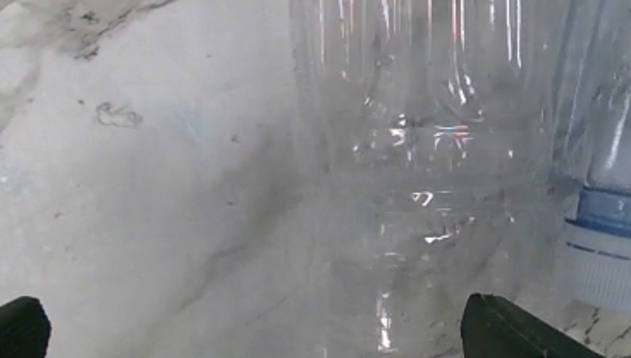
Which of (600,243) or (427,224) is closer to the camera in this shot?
(600,243)

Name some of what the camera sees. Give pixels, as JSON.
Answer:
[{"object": "clear empty bottle", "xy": [422, 55]}]

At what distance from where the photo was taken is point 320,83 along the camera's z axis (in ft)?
0.681

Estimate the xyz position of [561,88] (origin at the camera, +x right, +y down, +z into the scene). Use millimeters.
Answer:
(69, -25, 213)

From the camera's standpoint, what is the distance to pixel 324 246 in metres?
0.210

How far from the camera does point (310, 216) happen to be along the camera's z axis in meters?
0.210

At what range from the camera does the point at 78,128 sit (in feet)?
0.665

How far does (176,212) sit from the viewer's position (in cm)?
20.6

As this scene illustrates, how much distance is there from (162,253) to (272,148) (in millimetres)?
42

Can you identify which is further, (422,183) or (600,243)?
(422,183)

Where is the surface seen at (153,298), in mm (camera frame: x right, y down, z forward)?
(-46, 34, 207)

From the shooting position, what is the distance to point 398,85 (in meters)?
0.209

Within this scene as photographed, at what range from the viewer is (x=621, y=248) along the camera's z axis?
18.7cm

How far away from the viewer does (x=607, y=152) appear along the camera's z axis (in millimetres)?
213

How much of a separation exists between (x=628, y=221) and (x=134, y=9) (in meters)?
0.140

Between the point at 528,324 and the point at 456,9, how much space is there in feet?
0.362

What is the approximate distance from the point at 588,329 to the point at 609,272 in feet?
0.122
